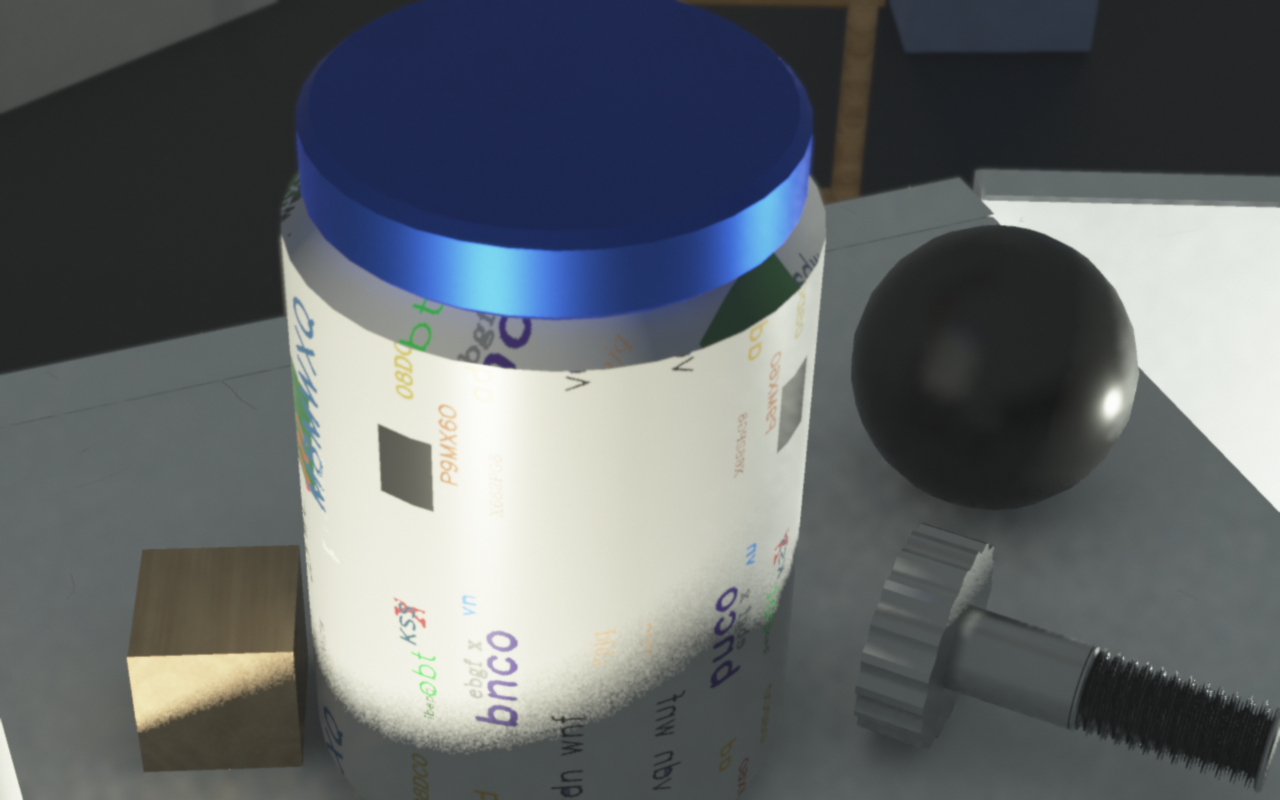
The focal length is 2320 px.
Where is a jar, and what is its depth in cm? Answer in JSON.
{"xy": [552, 396], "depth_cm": 32.7}
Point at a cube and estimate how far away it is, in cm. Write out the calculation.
Location: (219, 658)
Opposite edges: (214, 547), (221, 769)
Span in the image = √((221 − 214)² + (769 − 547)²) = 222 px
Physical span ≈ 3.9 cm
Distance from the camera = focal length × physical span ÷ span in the image = 2320 × 3.9 ÷ 222 = 40.8 cm
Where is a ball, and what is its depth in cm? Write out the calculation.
Location: (994, 367)
Opposite edges: (851, 367), (1137, 367)
Span in the image = 1137 − 851 = 286 px
Physical span ≈ 5.5 cm
Distance from the camera = focal length × physical span ÷ span in the image = 2320 × 5.5 ÷ 286 = 44.6 cm
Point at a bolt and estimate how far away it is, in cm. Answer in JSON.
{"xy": [1031, 671], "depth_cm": 40.0}
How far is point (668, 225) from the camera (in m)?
0.320
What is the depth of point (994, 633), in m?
0.404
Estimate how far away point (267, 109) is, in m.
3.322
